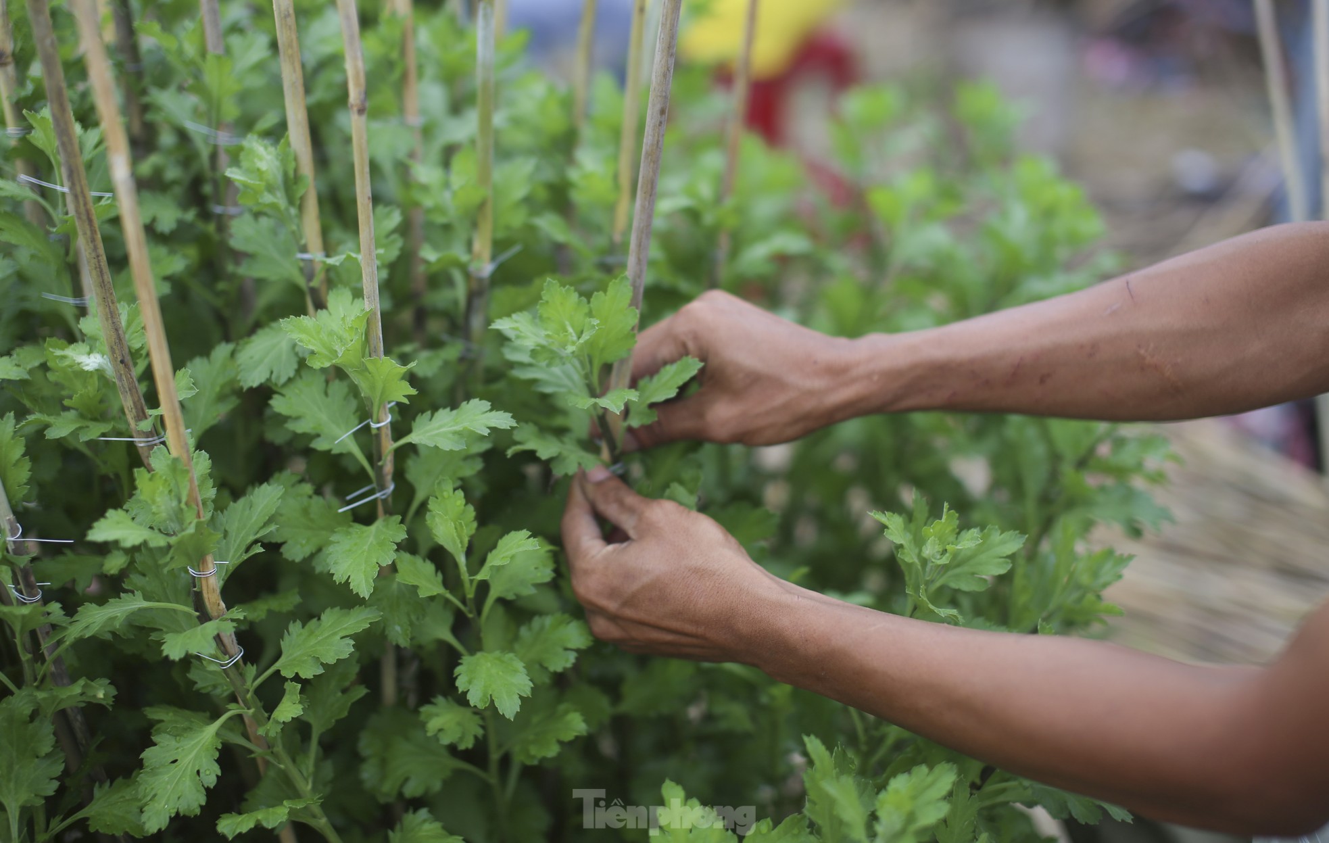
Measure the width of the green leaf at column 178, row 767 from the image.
That'd be about 3.8 cm.
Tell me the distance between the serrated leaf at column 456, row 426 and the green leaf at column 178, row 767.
Just about 21.7 cm.
